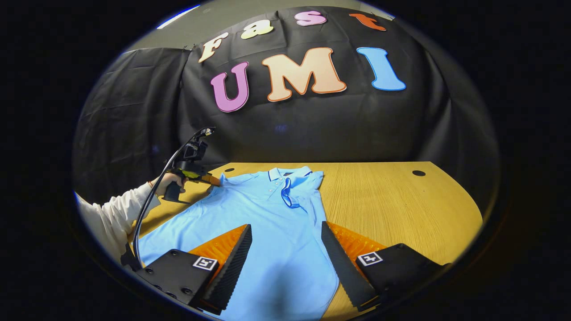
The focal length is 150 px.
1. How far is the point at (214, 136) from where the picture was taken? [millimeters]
About 795 mm.
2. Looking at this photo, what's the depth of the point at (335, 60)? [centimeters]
About 44.0 cm.
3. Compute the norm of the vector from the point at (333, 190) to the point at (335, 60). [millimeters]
About 616 mm.
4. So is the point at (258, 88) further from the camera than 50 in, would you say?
No.
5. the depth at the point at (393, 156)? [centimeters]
About 49.8 cm.
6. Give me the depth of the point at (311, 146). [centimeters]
About 63.3 cm.
